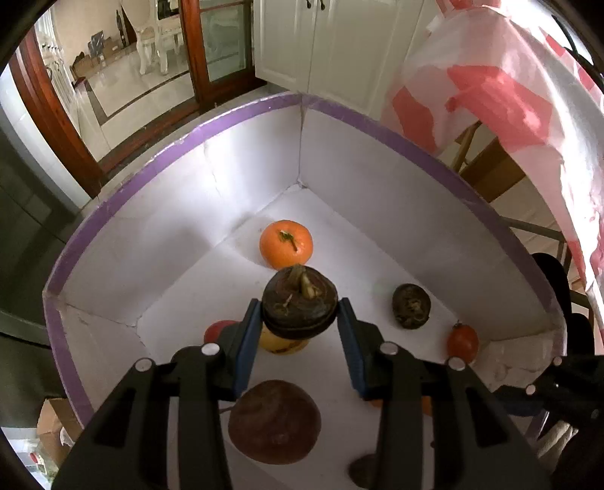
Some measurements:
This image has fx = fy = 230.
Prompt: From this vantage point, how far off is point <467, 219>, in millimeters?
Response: About 136 mm from the camera.

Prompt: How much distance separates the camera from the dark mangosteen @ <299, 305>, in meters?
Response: 0.109 m from the camera.

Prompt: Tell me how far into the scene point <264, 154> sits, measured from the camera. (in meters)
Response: The camera is 0.187 m from point <264, 154>.

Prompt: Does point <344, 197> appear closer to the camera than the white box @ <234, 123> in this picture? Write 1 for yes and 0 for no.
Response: 0

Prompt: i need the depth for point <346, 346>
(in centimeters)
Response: Somewhere near 9.7 cm.

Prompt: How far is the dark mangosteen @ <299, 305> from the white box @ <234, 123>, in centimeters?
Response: About 13.0 cm.

